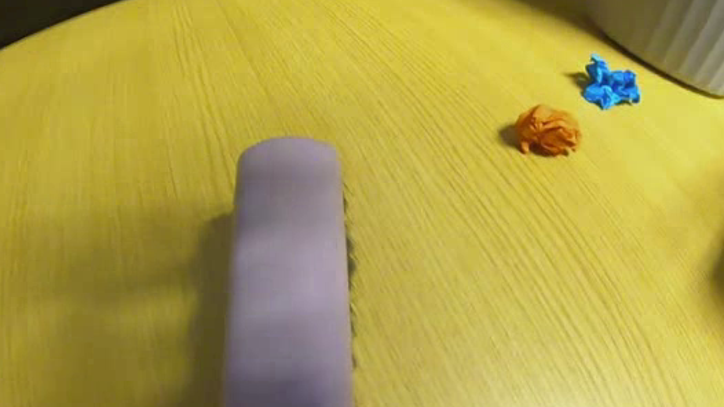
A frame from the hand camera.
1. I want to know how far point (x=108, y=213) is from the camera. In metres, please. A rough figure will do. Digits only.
0.19
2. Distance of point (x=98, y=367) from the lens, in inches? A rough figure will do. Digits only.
6
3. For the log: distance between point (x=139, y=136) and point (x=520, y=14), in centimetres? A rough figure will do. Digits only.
32
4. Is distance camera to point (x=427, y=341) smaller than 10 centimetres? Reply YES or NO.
NO.
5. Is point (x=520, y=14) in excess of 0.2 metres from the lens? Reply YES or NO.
YES.
